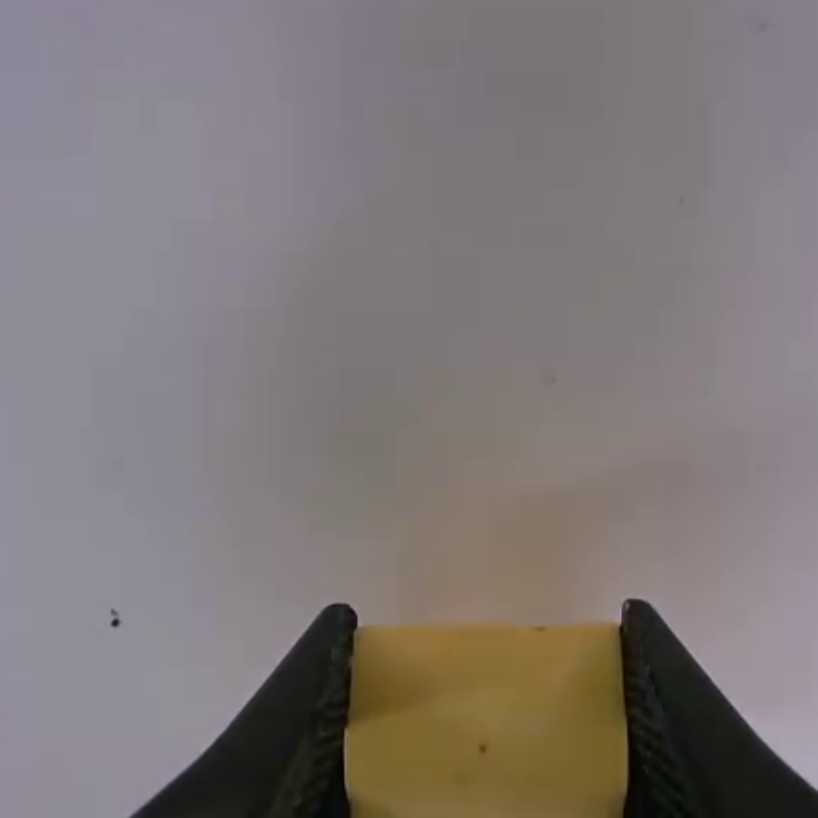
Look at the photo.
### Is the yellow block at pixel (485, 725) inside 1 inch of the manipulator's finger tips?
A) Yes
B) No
A

